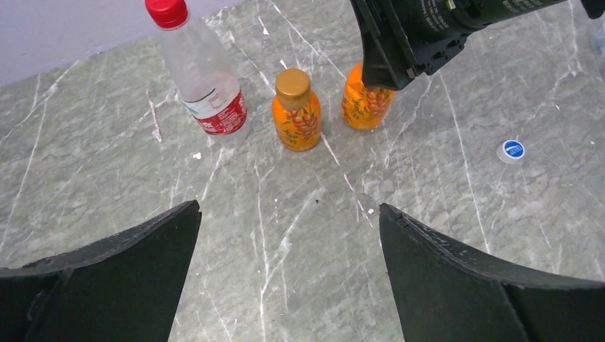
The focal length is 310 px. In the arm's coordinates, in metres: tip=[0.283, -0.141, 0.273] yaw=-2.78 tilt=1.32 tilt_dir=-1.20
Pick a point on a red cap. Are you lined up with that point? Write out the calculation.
Red cap: at (167, 18)
Going straight down, the gripper lands at: (303, 272)
Gap right in the image ≈ -0.112 m
Gap up in the image ≈ 0.180 m
Image right, in the arm's axes = (cos(yaw), sin(yaw)) = (cos(-2.78), sin(-2.78)) = (-0.935, -0.354)
Image up, in the arm's axes = (-sin(yaw), cos(yaw)) = (0.354, -0.935)
Move = gap right × image right + gap up × image up = -0.112 × (-0.935, -0.354) + 0.180 × (0.354, -0.935) = (0.168, -0.129) m
New position = tip + move = (0.283, -0.141) + (0.168, -0.129) = (0.451, -0.270) m
Length of the move = √(0.168² + (-0.129)²) = 0.212 m
Lined up (within 0.02 m)? 0.212 ≥ 0.02, so no
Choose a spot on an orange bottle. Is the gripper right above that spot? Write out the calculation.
Orange bottle: at (297, 108)
Going straight down, the gripper lands at: (303, 272)
Gap right in the image ≈ -0.007 m
Gap up in the image ≈ 0.175 m
Image right, in the arm's axes = (cos(yaw), sin(yaw)) = (cos(-2.78), sin(-2.78)) = (-0.935, -0.354)
Image up, in the arm's axes = (-sin(yaw), cos(yaw)) = (0.354, -0.935)
Move = gap right × image right + gap up × image up = -0.007 × (-0.935, -0.354) + 0.175 × (0.354, -0.935) = (0.068, -0.161) m
New position = tip + move = (0.283, -0.141) + (0.068, -0.161) = (0.351, -0.302) m
Length of the move = √(0.068² + (-0.161)²) = 0.175 m
Lined up (within 0.02 m)? 0.175 ≥ 0.02, so no
